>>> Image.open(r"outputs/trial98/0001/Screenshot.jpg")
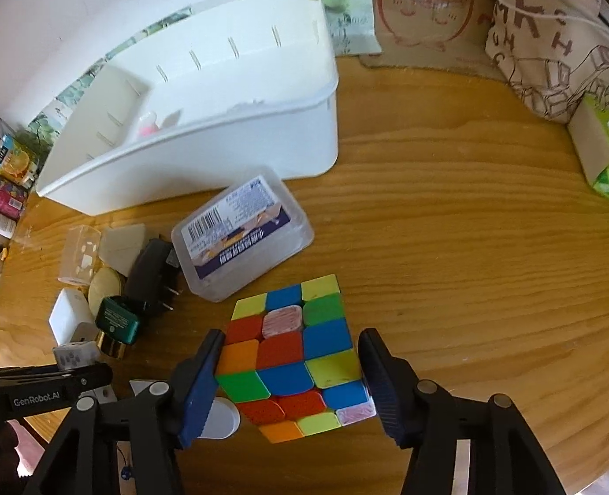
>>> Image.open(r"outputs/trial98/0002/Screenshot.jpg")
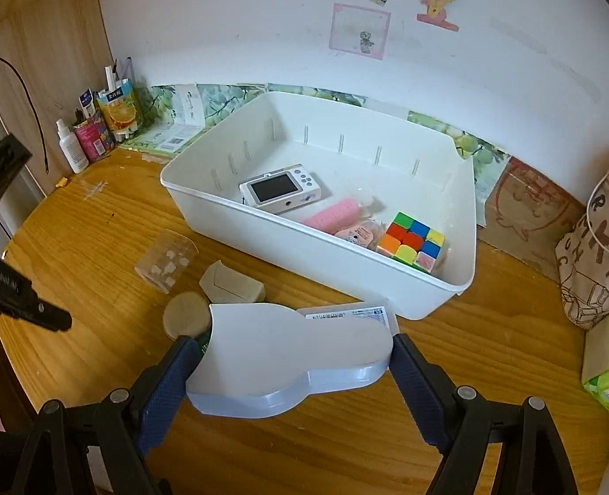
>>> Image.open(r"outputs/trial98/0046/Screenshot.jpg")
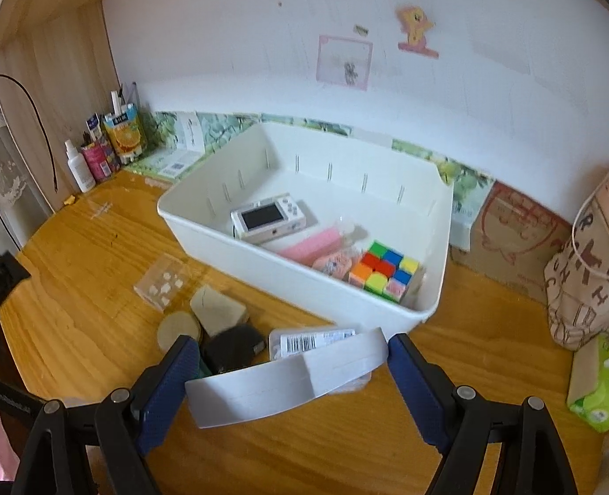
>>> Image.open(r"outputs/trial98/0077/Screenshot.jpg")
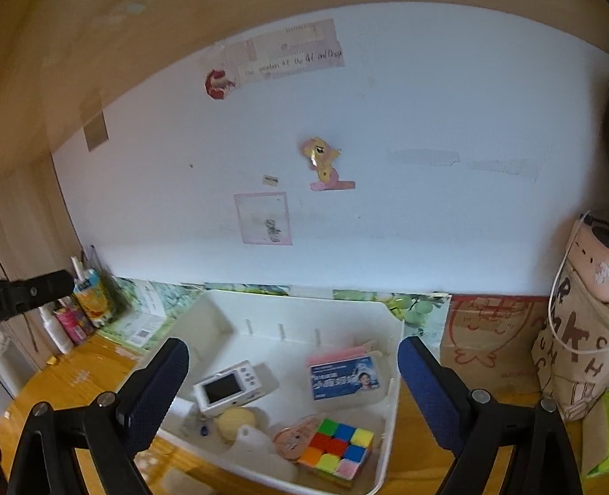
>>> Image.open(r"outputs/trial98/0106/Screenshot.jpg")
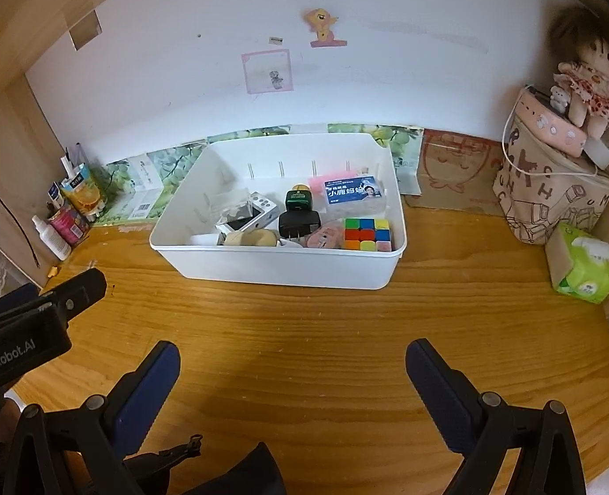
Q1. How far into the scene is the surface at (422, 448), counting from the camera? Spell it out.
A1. Twenty centimetres

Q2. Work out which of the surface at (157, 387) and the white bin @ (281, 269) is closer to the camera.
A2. The surface at (157, 387)

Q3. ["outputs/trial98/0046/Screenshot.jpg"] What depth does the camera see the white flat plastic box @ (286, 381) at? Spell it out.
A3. Nine centimetres

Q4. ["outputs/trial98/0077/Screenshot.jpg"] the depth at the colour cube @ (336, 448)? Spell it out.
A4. Nineteen centimetres

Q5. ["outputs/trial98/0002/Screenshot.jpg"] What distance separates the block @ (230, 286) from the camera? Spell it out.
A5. Twenty-four centimetres

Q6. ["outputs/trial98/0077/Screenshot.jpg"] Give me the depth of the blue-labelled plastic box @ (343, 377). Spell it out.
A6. Twenty-nine centimetres

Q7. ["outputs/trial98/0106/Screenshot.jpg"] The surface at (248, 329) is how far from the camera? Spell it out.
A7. Thirty-one centimetres

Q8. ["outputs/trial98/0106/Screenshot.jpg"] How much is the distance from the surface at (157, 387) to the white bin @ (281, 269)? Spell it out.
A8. Twenty-three centimetres

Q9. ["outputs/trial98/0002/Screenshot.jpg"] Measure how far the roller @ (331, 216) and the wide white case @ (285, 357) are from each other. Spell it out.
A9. Twenty-one centimetres

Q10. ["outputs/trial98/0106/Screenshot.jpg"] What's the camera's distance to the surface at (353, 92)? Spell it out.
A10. Thirty-five centimetres

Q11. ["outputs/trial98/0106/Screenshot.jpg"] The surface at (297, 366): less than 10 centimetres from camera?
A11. No

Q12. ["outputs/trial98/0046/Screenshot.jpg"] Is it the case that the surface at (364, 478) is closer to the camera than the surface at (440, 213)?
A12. Yes

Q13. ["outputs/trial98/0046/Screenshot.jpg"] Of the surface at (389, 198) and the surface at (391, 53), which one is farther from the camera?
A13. The surface at (389, 198)

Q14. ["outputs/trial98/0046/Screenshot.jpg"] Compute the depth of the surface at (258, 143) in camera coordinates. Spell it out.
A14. Forty-one centimetres

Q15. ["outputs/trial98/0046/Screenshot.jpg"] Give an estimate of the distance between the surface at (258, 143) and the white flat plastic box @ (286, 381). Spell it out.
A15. Thirty-nine centimetres

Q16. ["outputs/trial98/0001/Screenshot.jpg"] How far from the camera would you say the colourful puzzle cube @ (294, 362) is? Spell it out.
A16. Nine centimetres

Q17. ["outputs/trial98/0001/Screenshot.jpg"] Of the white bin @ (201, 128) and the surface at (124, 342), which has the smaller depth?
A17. The white bin @ (201, 128)

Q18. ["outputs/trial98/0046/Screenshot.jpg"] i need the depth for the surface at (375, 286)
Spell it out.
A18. Twenty-four centimetres

